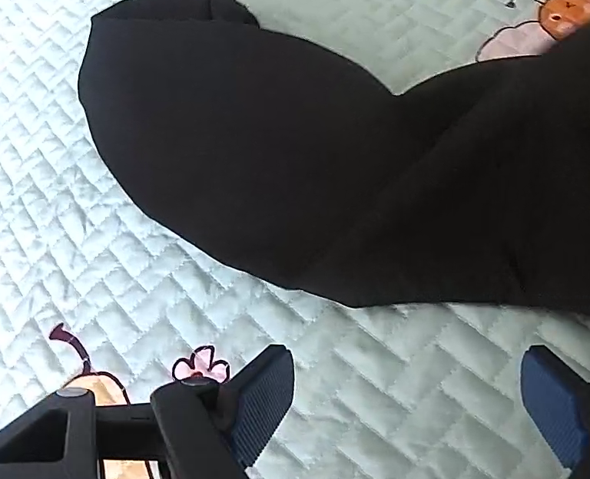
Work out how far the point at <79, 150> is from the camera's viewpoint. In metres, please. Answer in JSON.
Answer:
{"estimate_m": 0.354}
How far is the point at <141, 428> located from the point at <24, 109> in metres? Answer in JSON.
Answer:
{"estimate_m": 0.379}
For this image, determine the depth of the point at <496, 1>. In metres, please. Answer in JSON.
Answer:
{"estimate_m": 0.324}
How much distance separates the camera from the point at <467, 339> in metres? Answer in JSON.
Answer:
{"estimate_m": 0.227}
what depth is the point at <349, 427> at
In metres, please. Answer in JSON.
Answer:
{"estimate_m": 0.223}
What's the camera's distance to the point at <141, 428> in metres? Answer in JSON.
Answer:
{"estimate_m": 0.095}
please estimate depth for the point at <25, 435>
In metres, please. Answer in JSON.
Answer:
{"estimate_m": 0.085}
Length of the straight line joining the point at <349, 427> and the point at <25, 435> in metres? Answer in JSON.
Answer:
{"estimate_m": 0.159}
